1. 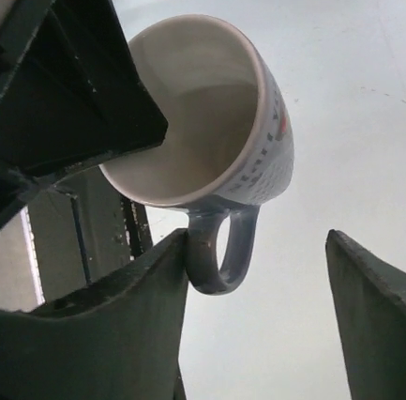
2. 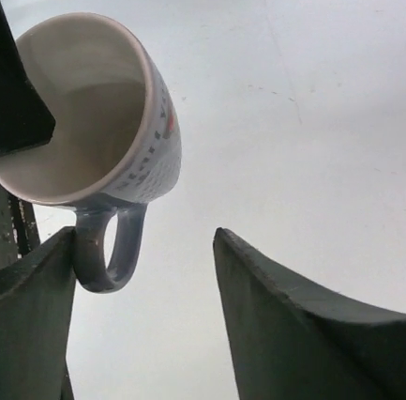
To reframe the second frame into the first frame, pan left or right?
left
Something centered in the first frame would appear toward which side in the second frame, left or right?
left
